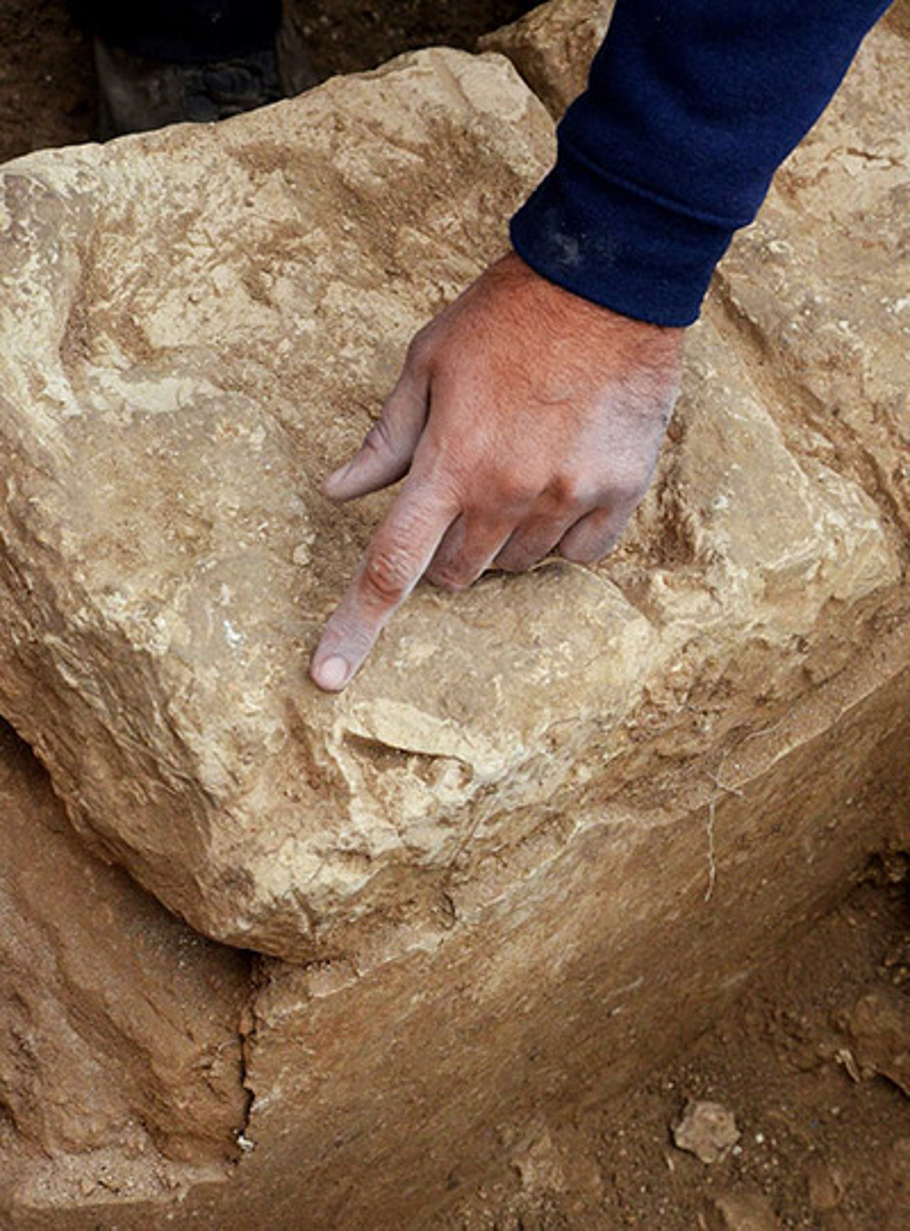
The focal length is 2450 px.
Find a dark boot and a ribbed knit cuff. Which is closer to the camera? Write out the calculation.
Dark boot: pixel (187, 87), depth ≈ 159.8 cm
Ribbed knit cuff: pixel (617, 244), depth ≈ 102.2 cm
Compare the depths: 102.2 < 159.8
Closer: ribbed knit cuff
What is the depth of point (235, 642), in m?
1.056
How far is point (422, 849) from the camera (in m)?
1.071
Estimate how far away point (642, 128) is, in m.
0.997
